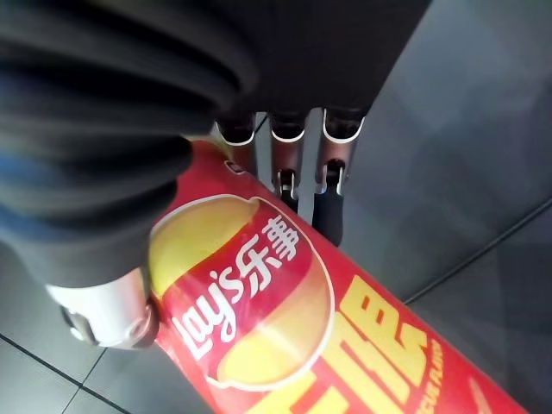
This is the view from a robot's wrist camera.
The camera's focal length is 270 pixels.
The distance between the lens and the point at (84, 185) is five centimetres.
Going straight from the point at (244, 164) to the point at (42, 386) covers fifty-five centimetres.
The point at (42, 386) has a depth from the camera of forty-four centimetres.
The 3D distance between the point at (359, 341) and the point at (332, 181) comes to eight centimetres.
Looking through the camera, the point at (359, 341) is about eight centimetres away.
